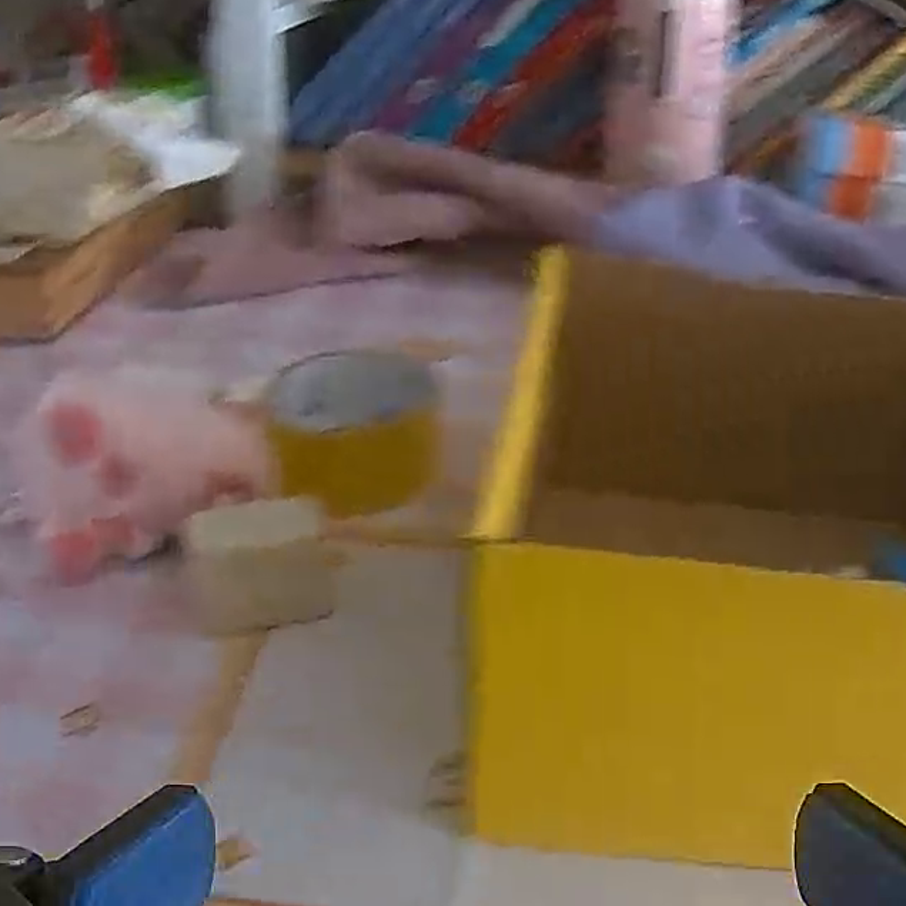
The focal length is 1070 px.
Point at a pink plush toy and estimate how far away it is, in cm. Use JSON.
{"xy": [119, 450], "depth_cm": 40.1}
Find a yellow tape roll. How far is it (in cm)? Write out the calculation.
Location: (348, 468)
Edges: (268, 433), (438, 433)
Size in pixels = 438 − 268 = 170 px
Real size ≈ 7.5 cm
Distance = focal length × real size / size in pixels = 1070 × 7.5 / 170 = 47.2 cm
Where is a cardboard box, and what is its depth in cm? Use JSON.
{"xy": [705, 450], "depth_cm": 47.3}
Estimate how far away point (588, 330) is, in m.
0.447
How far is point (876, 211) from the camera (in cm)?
72.0
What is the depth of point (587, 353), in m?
0.453
